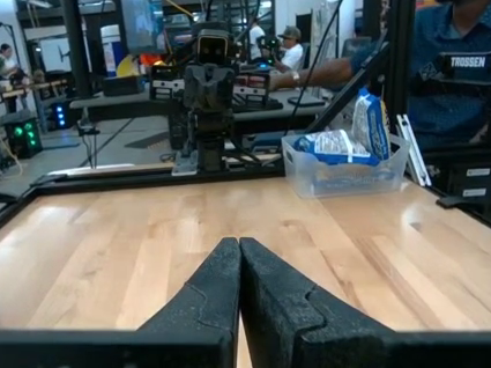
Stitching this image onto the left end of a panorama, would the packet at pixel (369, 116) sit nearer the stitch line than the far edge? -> yes
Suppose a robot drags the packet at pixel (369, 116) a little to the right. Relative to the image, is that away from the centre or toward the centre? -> away from the centre
